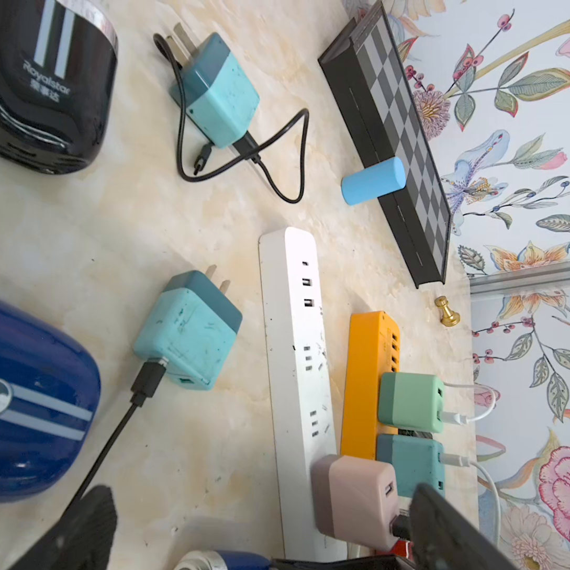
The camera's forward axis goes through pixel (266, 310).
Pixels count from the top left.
In millimetres, what are the coordinates of the teal charger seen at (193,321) in a camera-aligned frame (x right, y down, z forward) whose origin is the gripper's fingertip point?
Answer: (-34, -44, 75)
